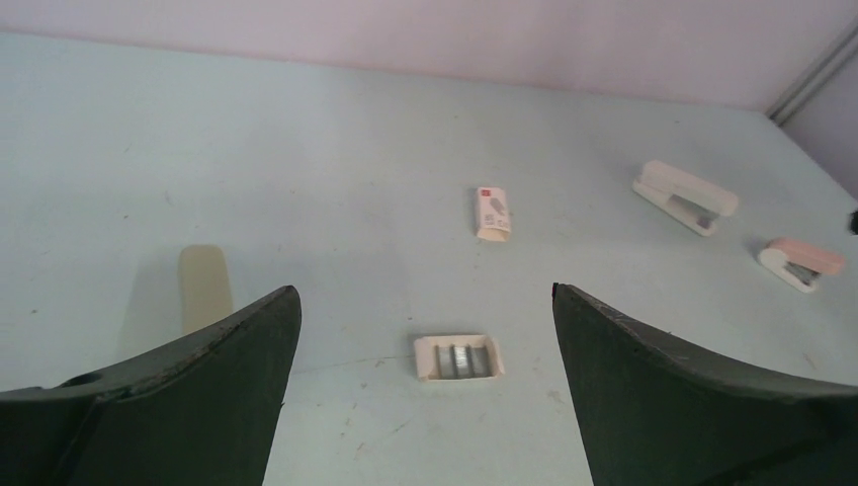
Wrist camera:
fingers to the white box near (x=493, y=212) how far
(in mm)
Approx. 279 millimeters.
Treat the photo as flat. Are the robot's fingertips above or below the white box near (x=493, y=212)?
Below.
